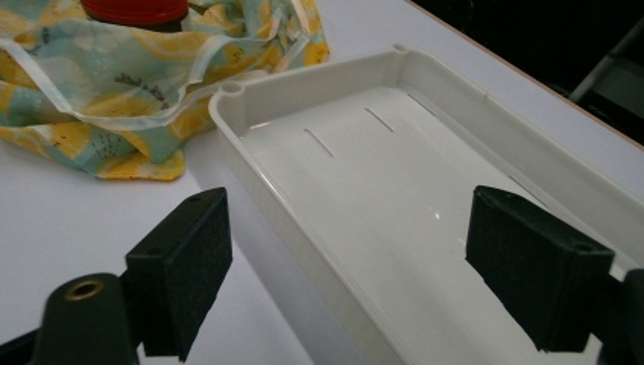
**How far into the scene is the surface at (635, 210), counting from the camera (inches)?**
8.5

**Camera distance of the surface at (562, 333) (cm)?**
6.7

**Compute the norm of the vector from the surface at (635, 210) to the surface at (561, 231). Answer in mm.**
214

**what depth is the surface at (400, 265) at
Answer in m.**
0.196

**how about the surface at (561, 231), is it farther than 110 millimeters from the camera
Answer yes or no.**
No

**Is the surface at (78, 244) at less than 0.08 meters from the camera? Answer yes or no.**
No

